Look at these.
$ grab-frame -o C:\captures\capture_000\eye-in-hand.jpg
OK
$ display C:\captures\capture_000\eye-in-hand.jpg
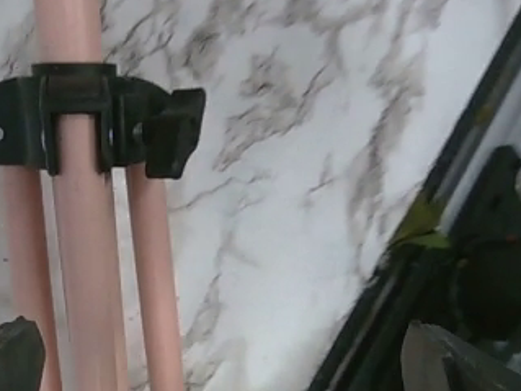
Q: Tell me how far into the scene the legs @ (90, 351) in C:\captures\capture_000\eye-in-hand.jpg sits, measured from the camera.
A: Approx. 0.182 m.
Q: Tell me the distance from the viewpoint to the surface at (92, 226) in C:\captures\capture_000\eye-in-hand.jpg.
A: Approx. 0.179 m.
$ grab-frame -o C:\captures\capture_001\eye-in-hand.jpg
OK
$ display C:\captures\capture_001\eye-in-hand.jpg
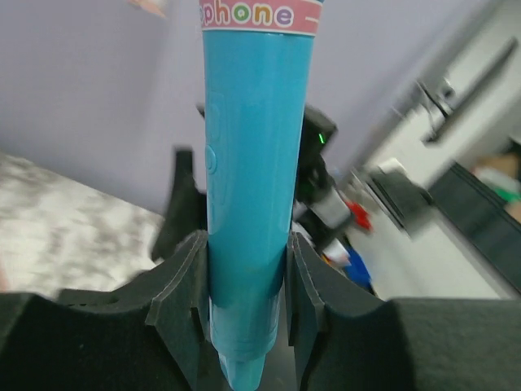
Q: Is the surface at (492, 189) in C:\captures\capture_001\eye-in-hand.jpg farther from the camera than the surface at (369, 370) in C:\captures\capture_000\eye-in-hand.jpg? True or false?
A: True.
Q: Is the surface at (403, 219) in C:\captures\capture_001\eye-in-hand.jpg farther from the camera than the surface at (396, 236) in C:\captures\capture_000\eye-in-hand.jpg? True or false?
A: True.
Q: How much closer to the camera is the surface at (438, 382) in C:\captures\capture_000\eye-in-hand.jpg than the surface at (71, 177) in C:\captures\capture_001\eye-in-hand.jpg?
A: 0.629 m.
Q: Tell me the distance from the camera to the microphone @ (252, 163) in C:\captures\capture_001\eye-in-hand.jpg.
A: Approx. 0.103 m.
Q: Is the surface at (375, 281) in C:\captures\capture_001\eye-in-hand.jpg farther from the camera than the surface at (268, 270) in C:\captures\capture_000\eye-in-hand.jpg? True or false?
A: True.
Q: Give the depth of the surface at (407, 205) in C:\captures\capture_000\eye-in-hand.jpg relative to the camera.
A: Approx. 0.390 m.
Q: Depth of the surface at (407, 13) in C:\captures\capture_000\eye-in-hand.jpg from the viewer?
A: Approx. 0.400 m.
